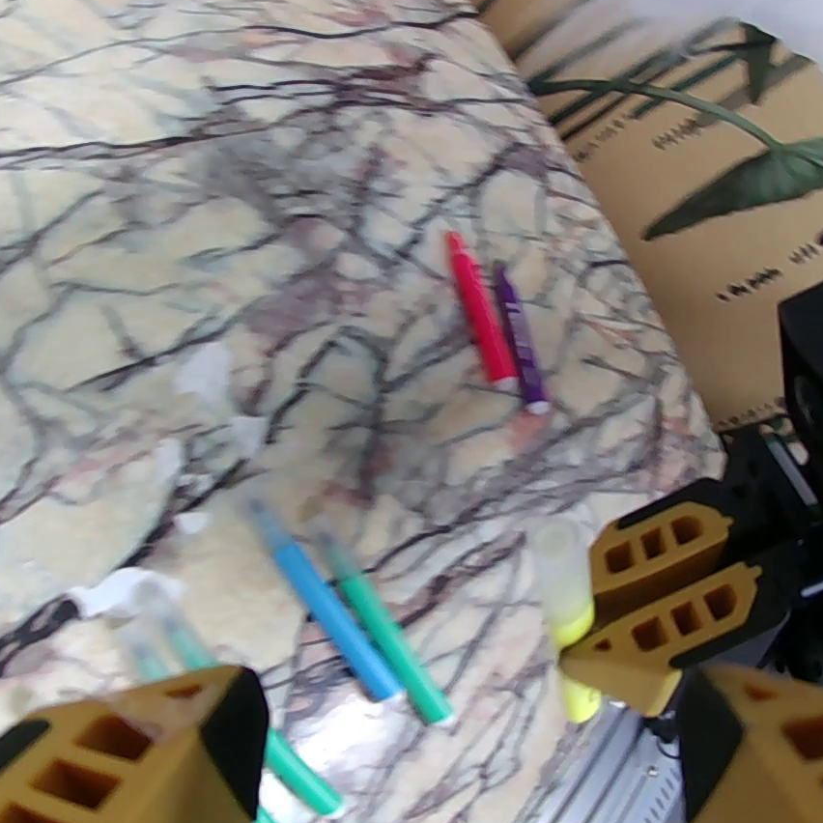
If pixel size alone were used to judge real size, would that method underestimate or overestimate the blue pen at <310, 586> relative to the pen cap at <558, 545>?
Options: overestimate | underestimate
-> underestimate
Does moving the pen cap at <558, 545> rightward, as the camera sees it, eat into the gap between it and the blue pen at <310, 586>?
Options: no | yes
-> no
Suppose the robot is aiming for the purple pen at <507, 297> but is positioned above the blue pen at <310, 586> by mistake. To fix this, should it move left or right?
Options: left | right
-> right
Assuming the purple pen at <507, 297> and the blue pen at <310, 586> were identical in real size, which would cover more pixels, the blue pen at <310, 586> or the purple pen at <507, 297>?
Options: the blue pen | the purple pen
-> the blue pen
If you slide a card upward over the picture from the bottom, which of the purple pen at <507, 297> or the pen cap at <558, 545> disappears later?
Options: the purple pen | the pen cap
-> the purple pen
